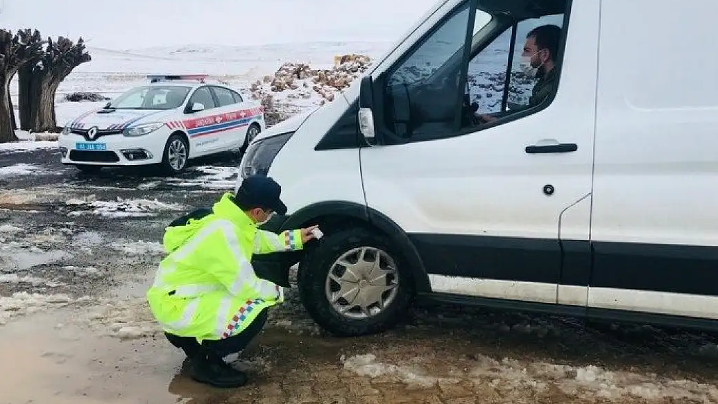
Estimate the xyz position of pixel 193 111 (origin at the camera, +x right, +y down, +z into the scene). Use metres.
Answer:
(-2.80, -1.52, 11.69)

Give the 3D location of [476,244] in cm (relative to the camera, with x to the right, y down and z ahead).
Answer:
(65, 24, 382)

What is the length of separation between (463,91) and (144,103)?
9083 mm

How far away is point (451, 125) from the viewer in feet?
12.6

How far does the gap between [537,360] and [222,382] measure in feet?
5.78

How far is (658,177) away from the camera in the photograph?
3436 mm

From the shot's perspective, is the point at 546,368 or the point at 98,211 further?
the point at 98,211

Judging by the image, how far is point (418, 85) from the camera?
391 cm

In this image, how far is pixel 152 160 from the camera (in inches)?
425

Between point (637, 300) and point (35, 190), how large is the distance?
844cm

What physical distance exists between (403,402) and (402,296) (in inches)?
32.0

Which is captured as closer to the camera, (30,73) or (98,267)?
(98,267)

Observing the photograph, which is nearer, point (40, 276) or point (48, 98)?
point (40, 276)

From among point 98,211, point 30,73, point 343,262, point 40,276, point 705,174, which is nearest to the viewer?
point 705,174

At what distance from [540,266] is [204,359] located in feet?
6.13

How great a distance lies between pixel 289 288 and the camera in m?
5.17

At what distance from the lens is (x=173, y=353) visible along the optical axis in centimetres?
409

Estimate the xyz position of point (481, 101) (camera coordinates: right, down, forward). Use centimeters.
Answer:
(68, -55, 382)

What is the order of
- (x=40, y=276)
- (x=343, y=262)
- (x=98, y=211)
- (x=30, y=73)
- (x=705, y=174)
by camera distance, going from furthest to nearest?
(x=30, y=73) → (x=98, y=211) → (x=40, y=276) → (x=343, y=262) → (x=705, y=174)

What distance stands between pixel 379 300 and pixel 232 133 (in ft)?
30.2

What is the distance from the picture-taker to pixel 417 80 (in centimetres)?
391

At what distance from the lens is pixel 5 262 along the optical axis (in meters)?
5.93

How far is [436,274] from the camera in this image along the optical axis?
3952 mm
